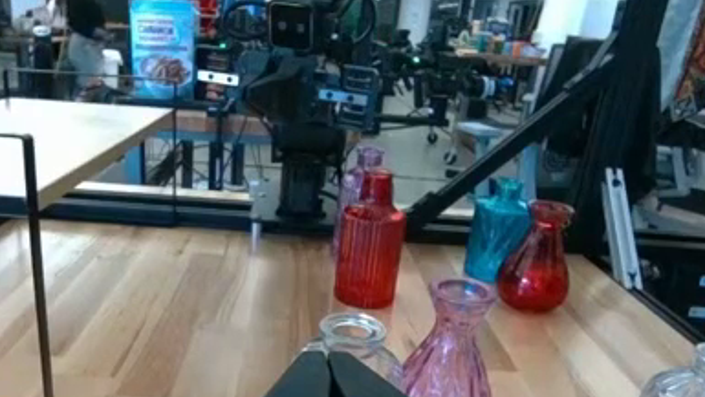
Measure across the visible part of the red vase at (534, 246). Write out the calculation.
Physical size ≈ 10.8 cm
Edges: (531, 311), (537, 202)
Size in the image = √((537 − 531)² + (311 − 202)²) = 109 px
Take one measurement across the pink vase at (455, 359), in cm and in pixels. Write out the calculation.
Physical size ≈ 4.2 cm
Edges: (409, 358), (482, 360)
Size in the image = √((482 − 409)² + (360 − 358)²) = 73 px
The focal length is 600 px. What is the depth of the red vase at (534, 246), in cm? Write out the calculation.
Depth = focal length × physical size ÷ size in the image = 600 × 10.8 ÷ 109 = 59.4 cm
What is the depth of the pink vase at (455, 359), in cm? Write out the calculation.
Depth = focal length × physical size ÷ size in the image = 600 × 4.2 ÷ 73 = 34.5 cm
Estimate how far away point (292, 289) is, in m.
0.60
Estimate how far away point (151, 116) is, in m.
0.64
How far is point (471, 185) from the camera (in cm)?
73.3
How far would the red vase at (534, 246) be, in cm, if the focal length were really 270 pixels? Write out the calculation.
Depth = focal length × physical size ÷ size in the image = 270 × 10.8 ÷ 109 = 26.8 cm
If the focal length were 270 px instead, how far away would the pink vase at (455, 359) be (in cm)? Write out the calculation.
Depth = focal length × physical size ÷ size in the image = 270 × 4.2 ÷ 73 = 15.5 cm
